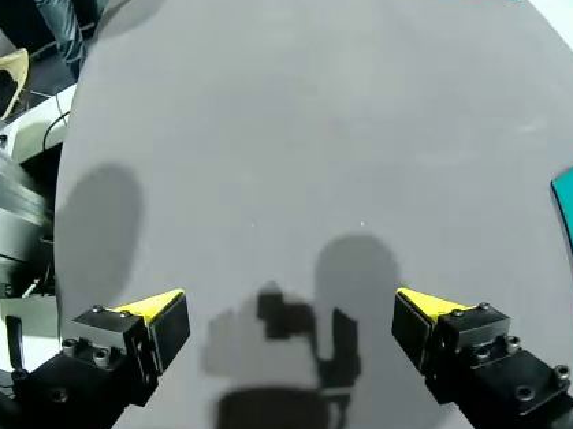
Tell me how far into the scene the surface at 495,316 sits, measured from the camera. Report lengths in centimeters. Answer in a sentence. Looking through the camera, the surface at 495,316 is about 6.8 centimeters away.
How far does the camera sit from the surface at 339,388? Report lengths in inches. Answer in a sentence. The surface at 339,388 lies at roughly 8.6 inches from the camera.
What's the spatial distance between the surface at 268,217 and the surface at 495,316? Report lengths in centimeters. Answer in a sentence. The surface at 268,217 and the surface at 495,316 sit about 21.5 centimeters from each other.
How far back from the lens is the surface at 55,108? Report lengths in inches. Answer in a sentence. From the viewpoint of this photo, the surface at 55,108 is 24.5 inches away.
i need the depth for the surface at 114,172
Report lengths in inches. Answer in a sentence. The surface at 114,172 sits 11.5 inches from the camera.
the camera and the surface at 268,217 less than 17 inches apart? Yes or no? Yes
